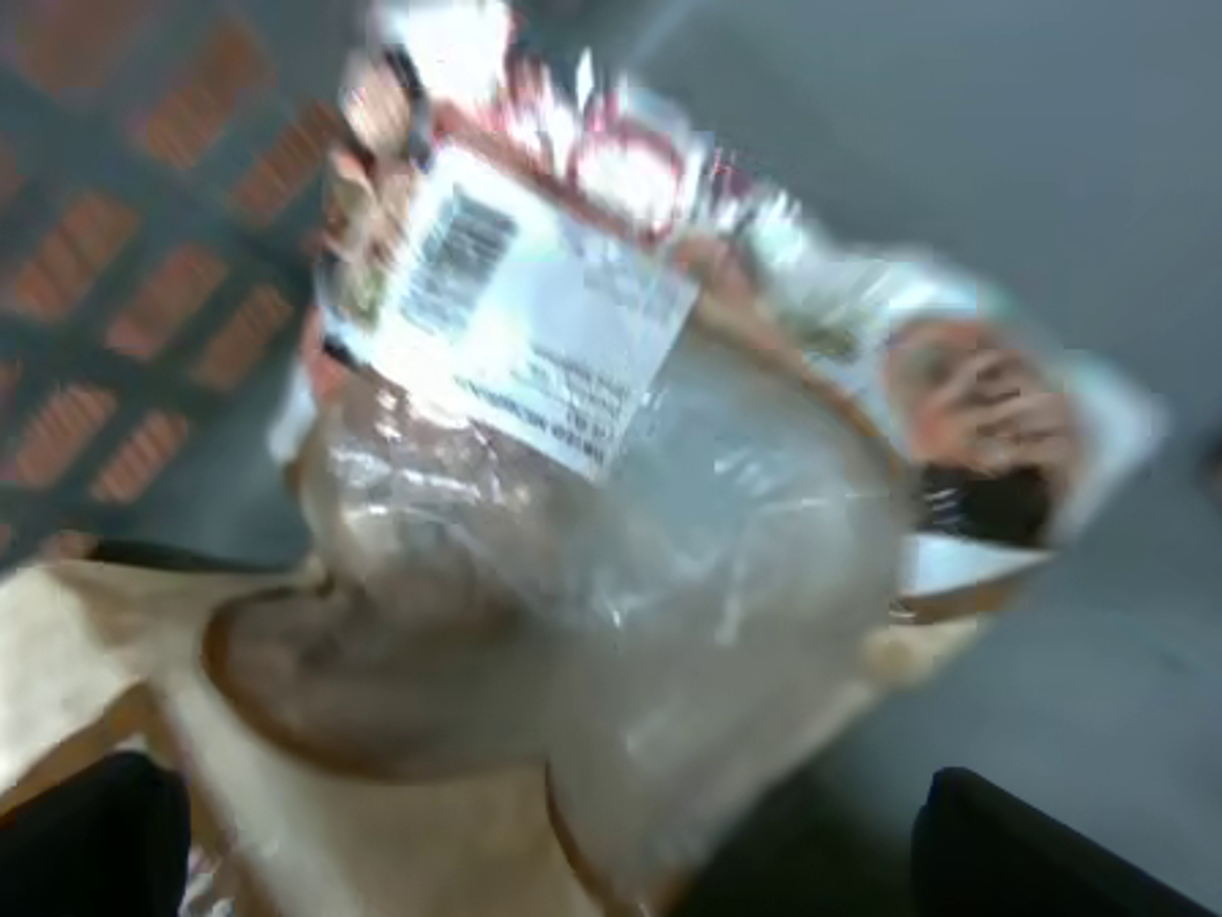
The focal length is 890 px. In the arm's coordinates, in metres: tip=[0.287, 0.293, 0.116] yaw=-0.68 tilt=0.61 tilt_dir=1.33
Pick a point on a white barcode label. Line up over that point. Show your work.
White barcode label: at (530, 323)
Going straight down, the gripper lands at: (637, 721)
Offset right in the image ≈ -0.014 m
Offset up in the image ≈ 0.066 m
Image right, in the arm's axes = (cos(yaw), sin(yaw)) = (cos(-0.68), sin(-0.68)) = (0.778, -0.629)
Image up, in the arm's axes = (-sin(yaw), cos(yaw)) = (0.629, 0.778)
Move = offset right · image right + offset up · image up = -0.014 · (0.778, -0.629) + 0.066 · (0.629, 0.778) = (0.031, 0.060) m
New position = tip + move = (0.287, 0.293) + (0.031, 0.060) = (0.318, 0.353) m
Length of the move = √(0.031² + 0.060²) = 0.068 m
Lined up before moving (within 0.02 m)? 0.068 ≥ 0.02, so no
